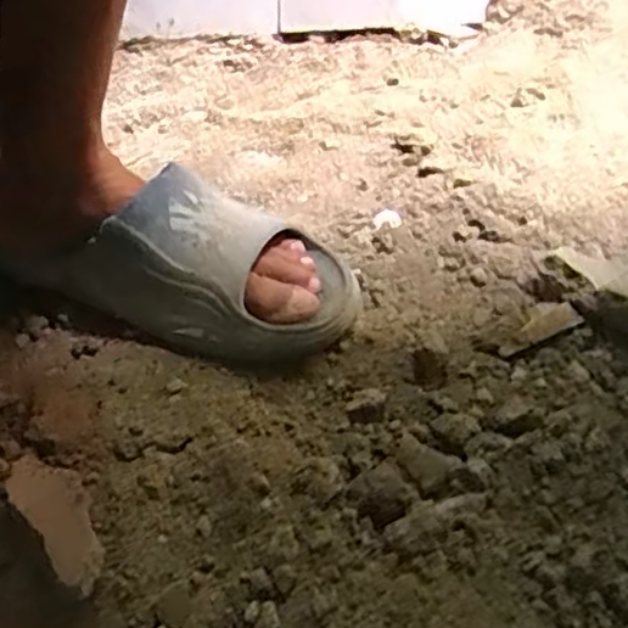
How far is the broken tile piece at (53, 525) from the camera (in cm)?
37.3
